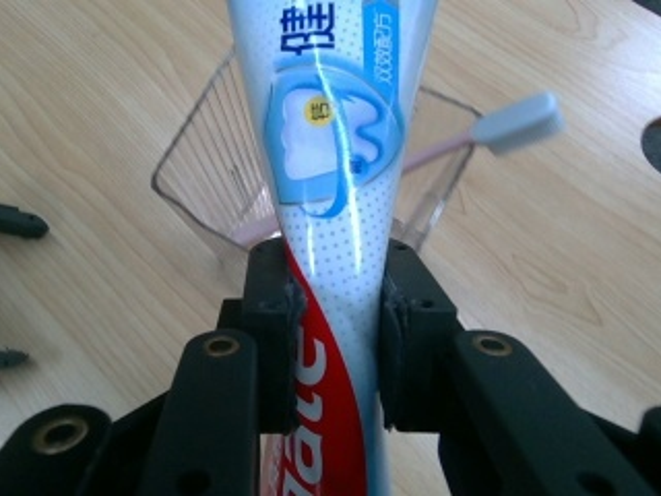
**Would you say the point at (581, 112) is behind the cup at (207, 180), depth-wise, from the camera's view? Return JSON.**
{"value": true}

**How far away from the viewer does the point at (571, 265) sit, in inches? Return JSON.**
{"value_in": 11.3}

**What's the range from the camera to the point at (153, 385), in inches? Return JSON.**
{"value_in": 10.1}

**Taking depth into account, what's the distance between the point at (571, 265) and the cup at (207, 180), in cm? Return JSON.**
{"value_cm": 22.2}

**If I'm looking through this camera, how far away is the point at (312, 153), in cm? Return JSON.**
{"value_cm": 8.0}

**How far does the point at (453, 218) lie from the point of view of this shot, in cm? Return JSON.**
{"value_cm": 29.3}

